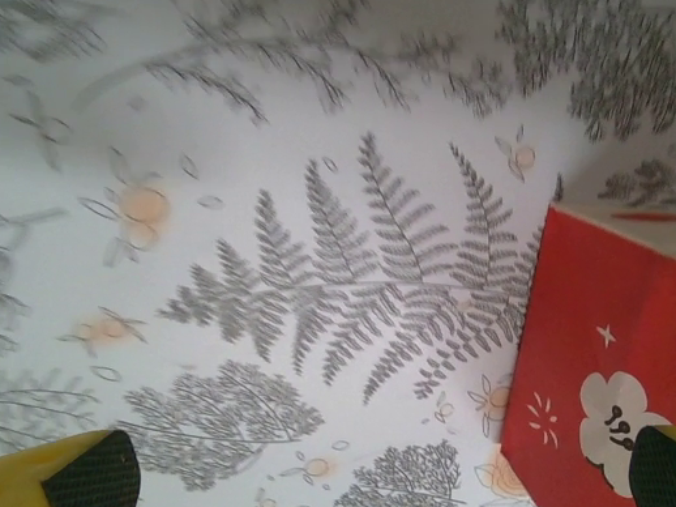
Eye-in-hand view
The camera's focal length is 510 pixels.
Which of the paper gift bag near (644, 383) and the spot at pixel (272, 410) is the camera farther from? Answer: The spot at pixel (272, 410).
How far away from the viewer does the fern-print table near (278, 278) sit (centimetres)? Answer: 17.5 cm.
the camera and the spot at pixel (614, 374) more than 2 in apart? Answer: Yep.
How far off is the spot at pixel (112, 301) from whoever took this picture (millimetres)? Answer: 169 mm.
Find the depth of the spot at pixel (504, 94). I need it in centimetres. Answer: 16.5 cm.
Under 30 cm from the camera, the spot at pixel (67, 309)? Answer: Yep.
